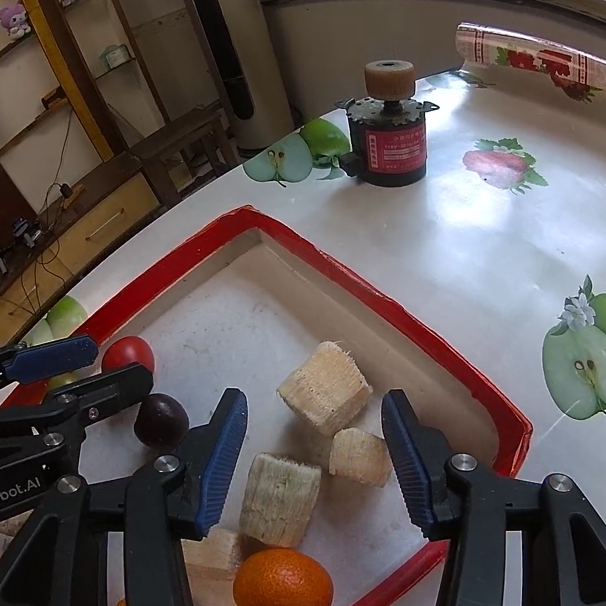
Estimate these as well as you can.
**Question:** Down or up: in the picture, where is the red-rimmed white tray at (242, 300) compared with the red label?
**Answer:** down

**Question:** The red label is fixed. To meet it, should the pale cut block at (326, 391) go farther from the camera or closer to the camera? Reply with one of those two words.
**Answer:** farther

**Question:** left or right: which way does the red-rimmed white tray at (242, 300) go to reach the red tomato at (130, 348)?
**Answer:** left

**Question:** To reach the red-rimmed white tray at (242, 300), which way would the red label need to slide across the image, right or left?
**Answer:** left

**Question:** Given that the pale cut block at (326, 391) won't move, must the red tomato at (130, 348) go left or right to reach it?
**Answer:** right

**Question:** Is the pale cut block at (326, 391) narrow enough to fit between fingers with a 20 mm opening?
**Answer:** no

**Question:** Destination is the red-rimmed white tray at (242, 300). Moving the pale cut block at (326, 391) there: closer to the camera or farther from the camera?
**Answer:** farther

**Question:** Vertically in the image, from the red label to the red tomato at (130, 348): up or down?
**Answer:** down

